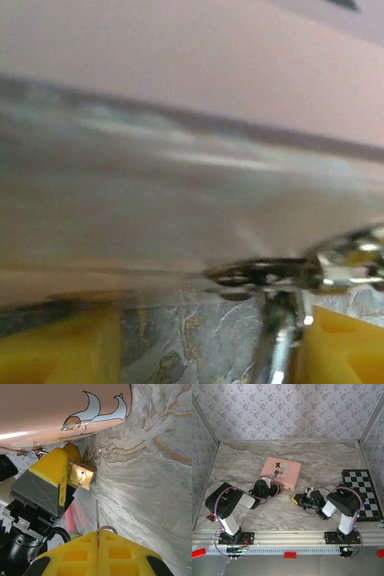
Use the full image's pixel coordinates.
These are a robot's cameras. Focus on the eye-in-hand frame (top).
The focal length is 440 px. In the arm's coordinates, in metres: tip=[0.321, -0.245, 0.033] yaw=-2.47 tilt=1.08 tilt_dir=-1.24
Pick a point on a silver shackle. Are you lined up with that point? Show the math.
Silver shackle: at (279, 367)
Spot straight below the gripper: (150, 340)
Offset right in the picture: about 0.007 m
Offset up in the picture: about -0.008 m
Picture right, in the arm's axes = (cos(yaw), sin(yaw)) = (cos(-2.47), sin(-2.47)) = (-0.783, -0.622)
Picture up, in the arm's axes = (-sin(yaw), cos(yaw)) = (0.622, -0.783)
Move = offset right * picture right + offset up * picture up = 0.007 * (-0.783, -0.622) + (-0.008) * (0.622, -0.783) = (-0.010, 0.002) m
Target = tip + move = (0.321, -0.245) + (-0.010, 0.002) = (0.311, -0.243) m
Distance to move = sqrt((-0.010)^2 + 0.002^2) = 0.010 m
Lined up (within 0.02 m)? 0.010 < 0.02, so yes
